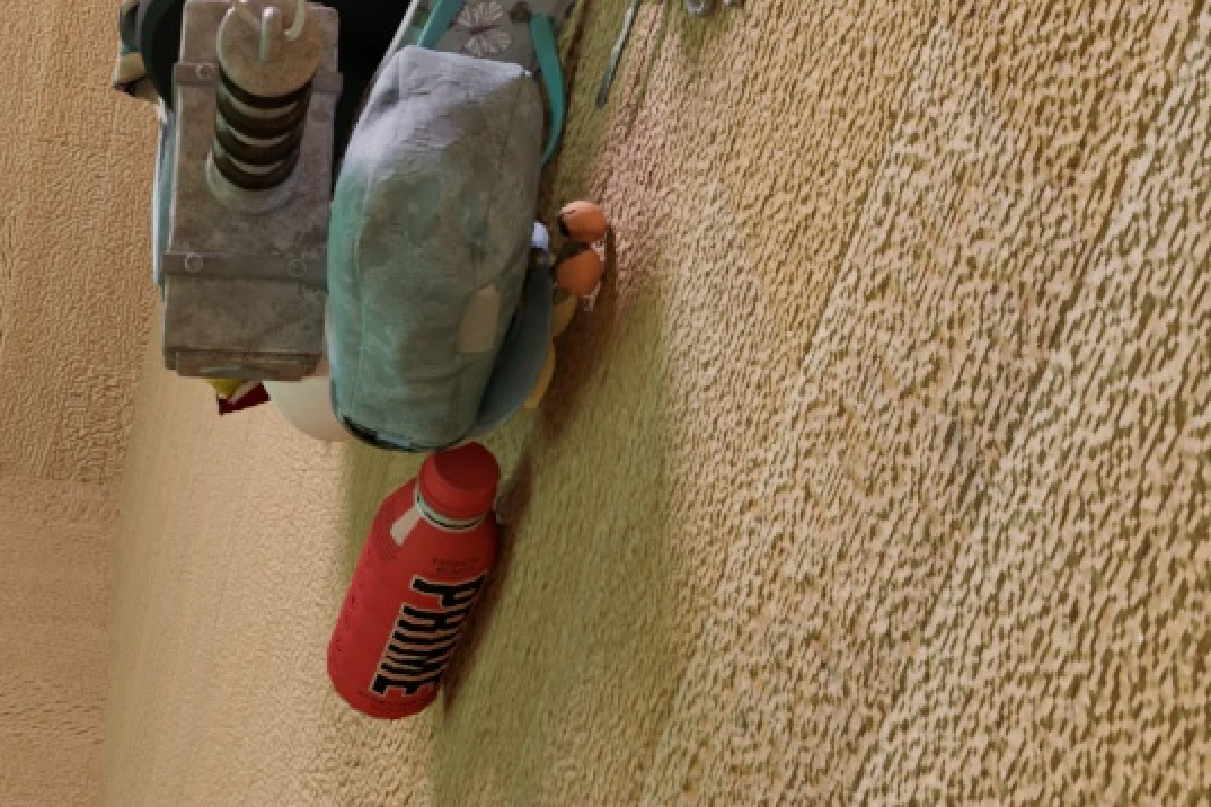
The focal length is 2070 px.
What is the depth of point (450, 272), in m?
0.837
